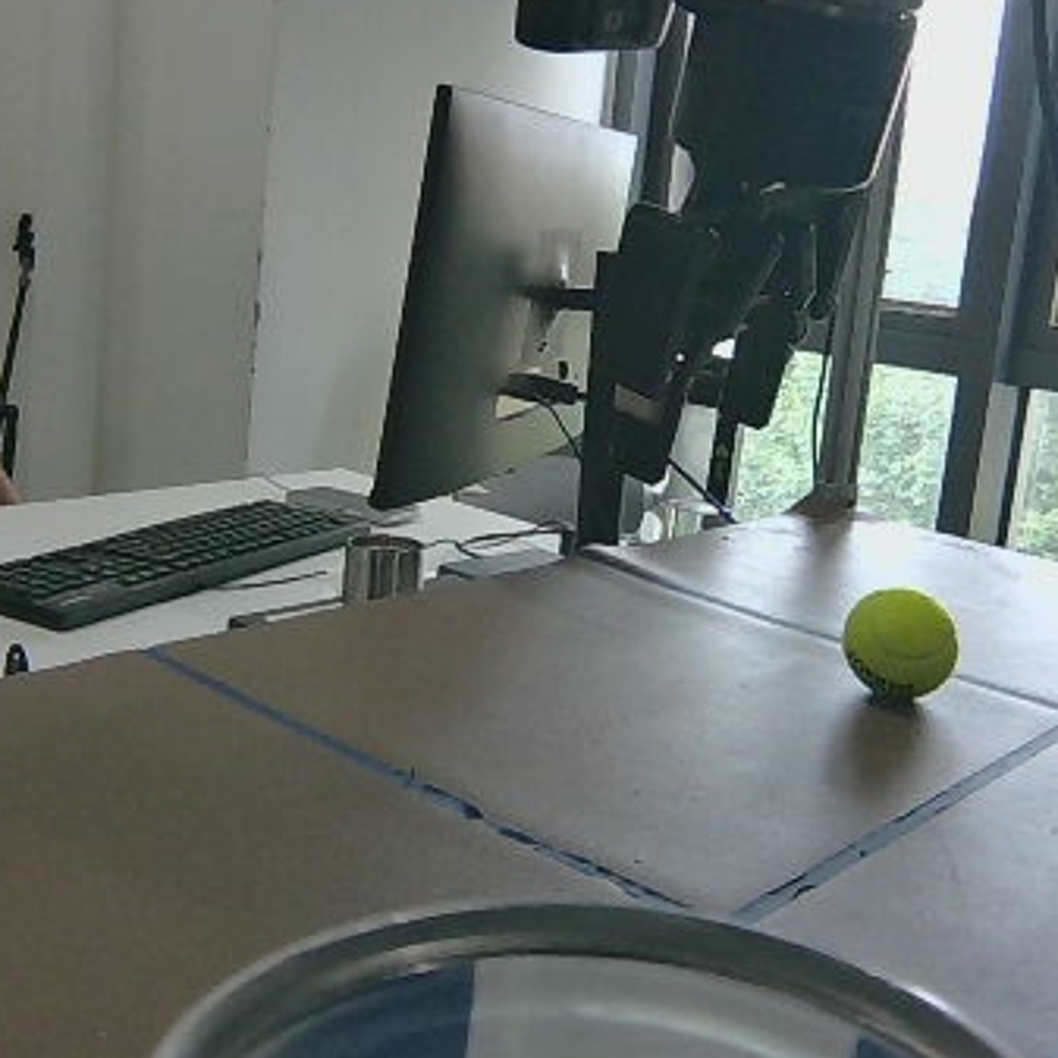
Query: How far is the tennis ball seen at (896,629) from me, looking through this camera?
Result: 859 mm
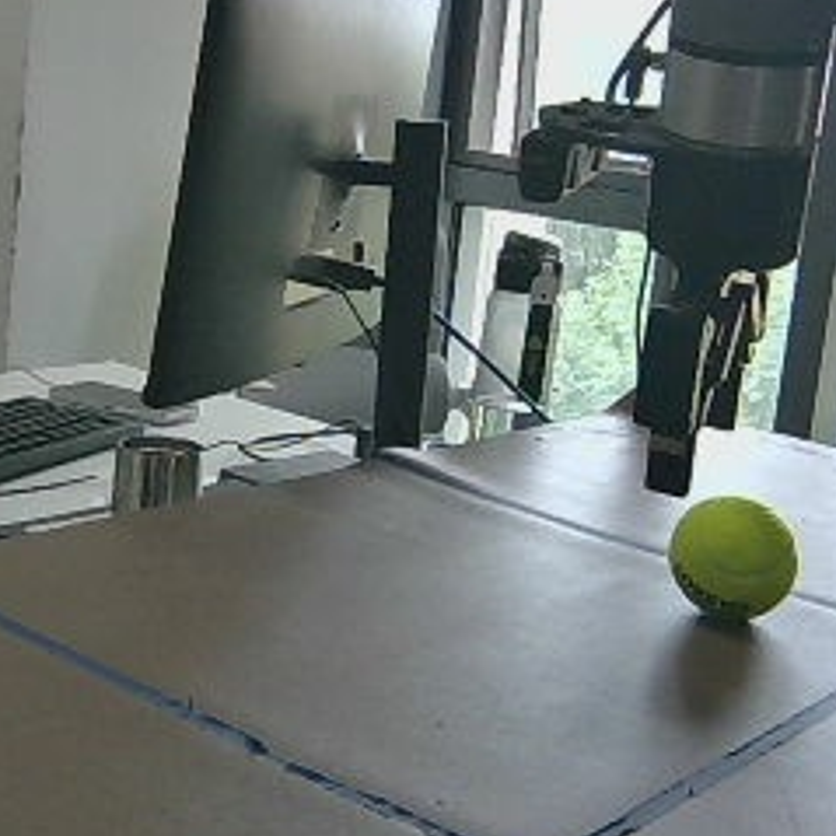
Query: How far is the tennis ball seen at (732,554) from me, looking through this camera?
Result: 857 mm
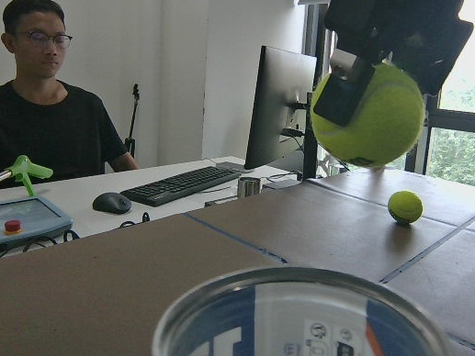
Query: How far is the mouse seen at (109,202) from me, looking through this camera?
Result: 1113 mm
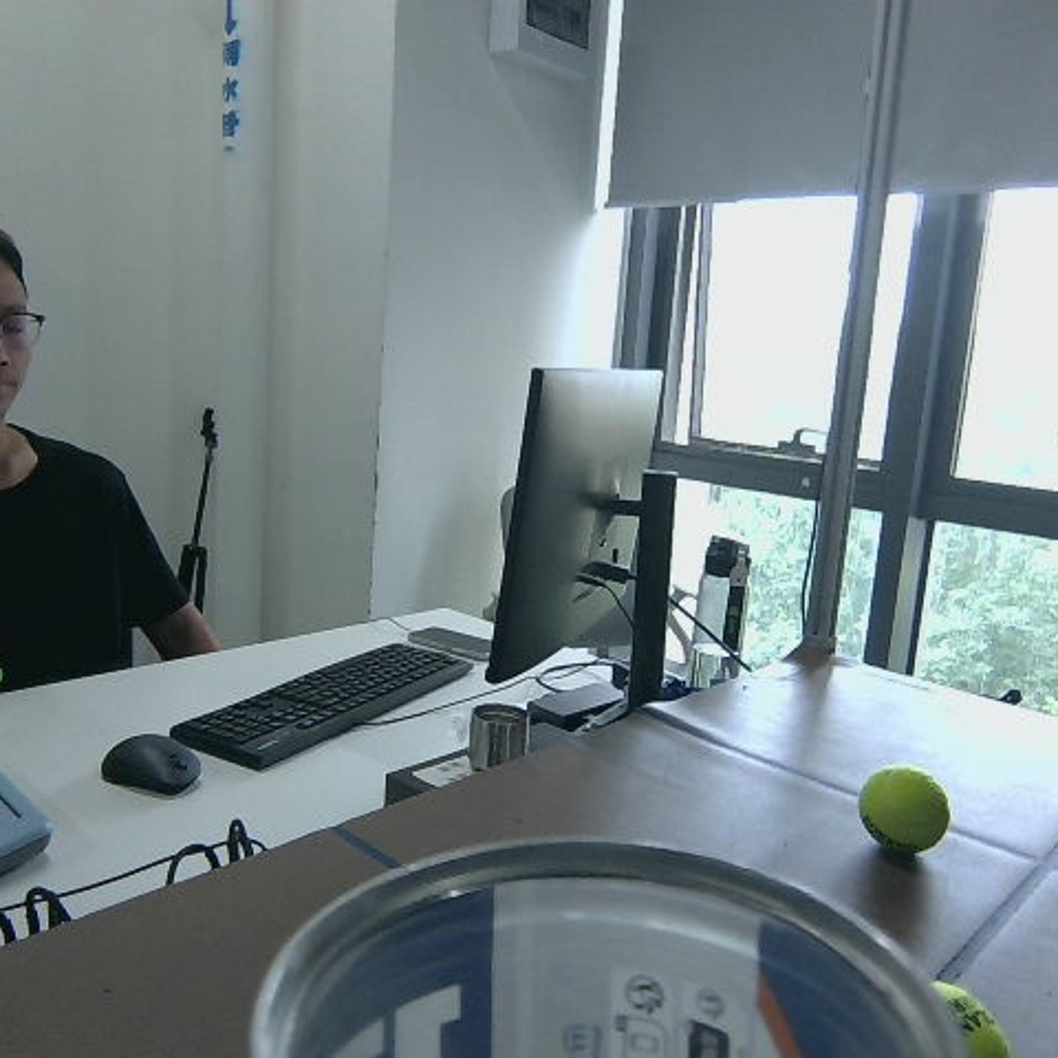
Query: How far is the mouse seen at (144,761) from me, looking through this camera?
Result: 1049 mm
